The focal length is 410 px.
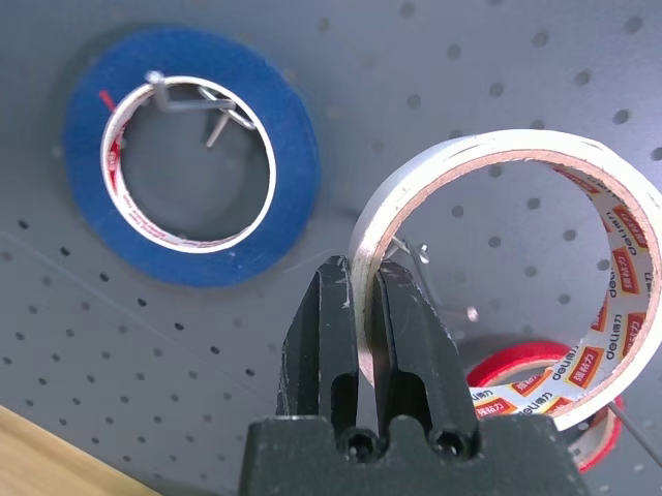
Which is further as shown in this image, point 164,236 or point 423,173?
point 164,236

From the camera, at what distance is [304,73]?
0.592 ft

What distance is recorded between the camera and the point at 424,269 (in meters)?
0.208

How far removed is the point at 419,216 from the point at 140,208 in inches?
5.48

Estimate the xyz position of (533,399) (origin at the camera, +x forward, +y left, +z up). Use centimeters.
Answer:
(13.4, -6.8, -5.1)

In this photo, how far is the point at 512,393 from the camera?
13.9cm

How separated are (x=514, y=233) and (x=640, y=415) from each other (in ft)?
0.443

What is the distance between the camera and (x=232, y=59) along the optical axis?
0.173 m

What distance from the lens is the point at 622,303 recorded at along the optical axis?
127 millimetres

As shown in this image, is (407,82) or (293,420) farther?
(407,82)

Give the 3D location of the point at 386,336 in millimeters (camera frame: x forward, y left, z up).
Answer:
(87, -12, -19)

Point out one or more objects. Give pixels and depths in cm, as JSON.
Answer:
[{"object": "glossy red roll", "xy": [509, 362], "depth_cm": 20.9}, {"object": "perforated pegboard", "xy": [434, 61], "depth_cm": 17.4}]

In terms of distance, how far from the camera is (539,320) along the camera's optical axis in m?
0.211

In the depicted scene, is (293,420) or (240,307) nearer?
(293,420)

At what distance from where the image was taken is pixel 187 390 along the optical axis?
249 millimetres

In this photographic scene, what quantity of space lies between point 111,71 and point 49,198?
0.082 meters

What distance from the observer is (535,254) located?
20.0 cm

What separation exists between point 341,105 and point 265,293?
104mm
